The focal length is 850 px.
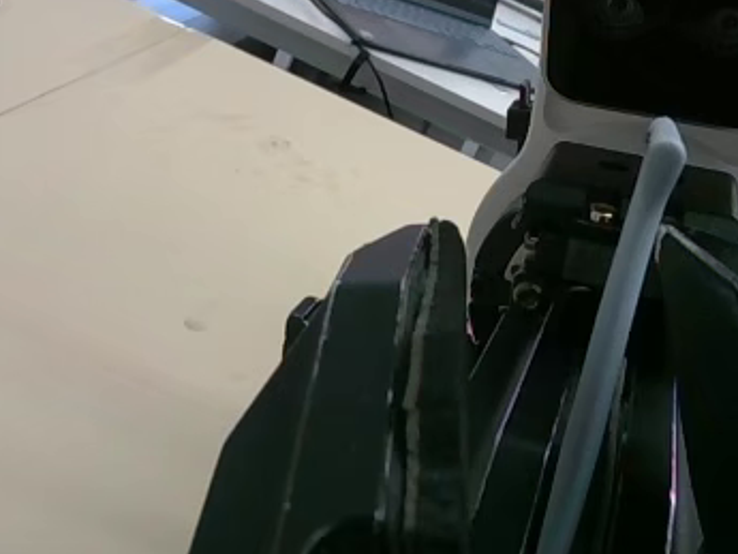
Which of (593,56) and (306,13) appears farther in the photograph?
(306,13)

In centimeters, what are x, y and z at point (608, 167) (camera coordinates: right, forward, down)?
(3.9, 13.4, -1.8)

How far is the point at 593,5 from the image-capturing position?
121 millimetres

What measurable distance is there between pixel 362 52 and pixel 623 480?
908 millimetres

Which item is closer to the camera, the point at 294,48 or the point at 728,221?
the point at 728,221

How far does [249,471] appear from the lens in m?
0.066

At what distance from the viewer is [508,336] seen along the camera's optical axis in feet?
0.401

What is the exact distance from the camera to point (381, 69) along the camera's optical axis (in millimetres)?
961

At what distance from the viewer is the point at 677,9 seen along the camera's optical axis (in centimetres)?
11.8

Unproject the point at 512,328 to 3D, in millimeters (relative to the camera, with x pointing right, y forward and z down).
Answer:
(21, 124, 8)

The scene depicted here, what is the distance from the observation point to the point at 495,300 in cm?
14.3

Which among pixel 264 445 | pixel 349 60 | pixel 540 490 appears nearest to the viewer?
pixel 264 445

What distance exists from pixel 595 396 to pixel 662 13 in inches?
2.48

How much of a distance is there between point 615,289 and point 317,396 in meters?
0.042

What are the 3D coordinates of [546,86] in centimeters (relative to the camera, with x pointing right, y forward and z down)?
(2.9, 13.7, -3.2)

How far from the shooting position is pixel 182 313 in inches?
14.68

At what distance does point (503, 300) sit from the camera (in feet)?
0.458

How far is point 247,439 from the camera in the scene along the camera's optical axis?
69 millimetres

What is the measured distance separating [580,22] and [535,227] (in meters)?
0.033

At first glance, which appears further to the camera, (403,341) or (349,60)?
(349,60)

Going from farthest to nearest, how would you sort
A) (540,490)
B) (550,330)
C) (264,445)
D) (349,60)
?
(349,60) > (550,330) > (540,490) > (264,445)

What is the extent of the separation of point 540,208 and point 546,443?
49 millimetres

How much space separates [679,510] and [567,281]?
0.044 metres
